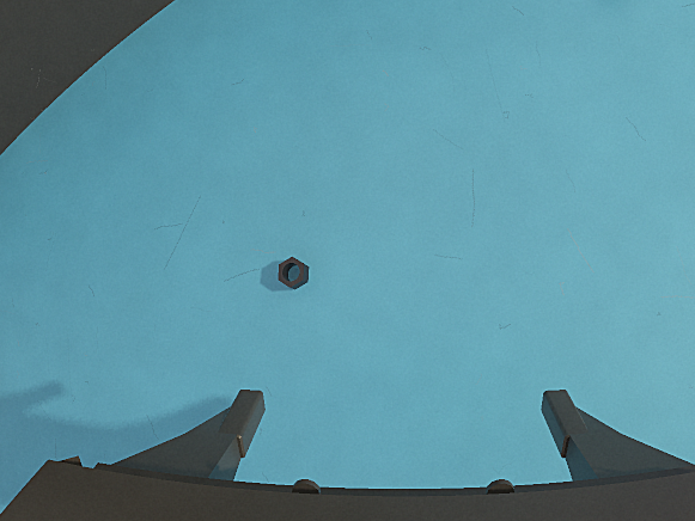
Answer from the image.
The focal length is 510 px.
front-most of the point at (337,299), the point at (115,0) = the point at (337,299)
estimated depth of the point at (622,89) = 21.6 cm
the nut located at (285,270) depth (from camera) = 24.3 cm
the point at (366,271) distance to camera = 23.5 cm
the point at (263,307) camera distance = 24.7 cm
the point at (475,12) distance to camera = 24.7 cm
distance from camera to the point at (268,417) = 23.5 cm
